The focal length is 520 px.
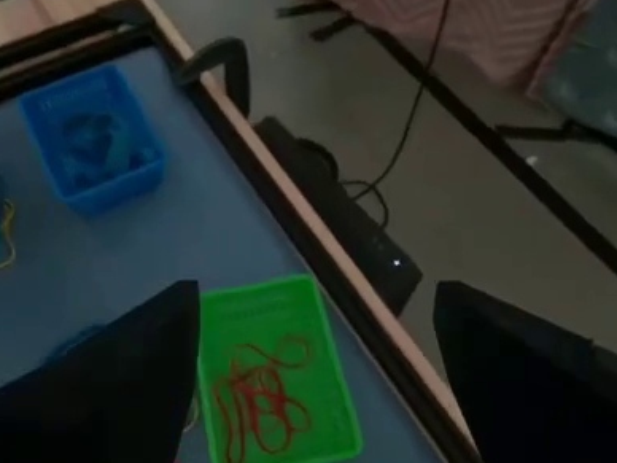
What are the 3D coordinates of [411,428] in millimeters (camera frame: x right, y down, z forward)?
(88, 172, 463)

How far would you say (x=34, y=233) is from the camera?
516 mm

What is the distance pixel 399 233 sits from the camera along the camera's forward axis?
1.551 metres

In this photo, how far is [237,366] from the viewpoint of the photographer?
1.537ft

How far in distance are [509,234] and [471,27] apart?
2.410 feet

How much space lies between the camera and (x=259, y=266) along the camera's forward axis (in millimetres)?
524

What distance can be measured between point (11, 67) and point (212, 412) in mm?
496

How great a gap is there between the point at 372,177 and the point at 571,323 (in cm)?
68.6

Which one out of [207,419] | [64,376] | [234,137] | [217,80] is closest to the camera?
[64,376]

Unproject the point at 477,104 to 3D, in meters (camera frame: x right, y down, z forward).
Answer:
(0.586, -0.444, 1.825)

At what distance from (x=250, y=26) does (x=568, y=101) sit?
3.730ft

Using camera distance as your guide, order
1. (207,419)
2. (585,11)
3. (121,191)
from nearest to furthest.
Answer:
(207,419)
(121,191)
(585,11)

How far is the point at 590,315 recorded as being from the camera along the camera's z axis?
58.23 inches

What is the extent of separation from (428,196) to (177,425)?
62.50 inches

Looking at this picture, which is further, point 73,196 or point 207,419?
point 73,196

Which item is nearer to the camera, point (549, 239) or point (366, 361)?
point (366, 361)

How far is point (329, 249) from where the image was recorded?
529mm

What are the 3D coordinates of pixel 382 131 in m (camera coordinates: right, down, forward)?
(0.242, -0.334, 1.728)

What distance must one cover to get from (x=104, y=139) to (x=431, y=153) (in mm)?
1323

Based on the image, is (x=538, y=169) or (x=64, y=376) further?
(x=538, y=169)

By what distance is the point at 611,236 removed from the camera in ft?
5.274

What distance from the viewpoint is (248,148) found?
581 mm

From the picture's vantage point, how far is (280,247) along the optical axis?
0.536 meters
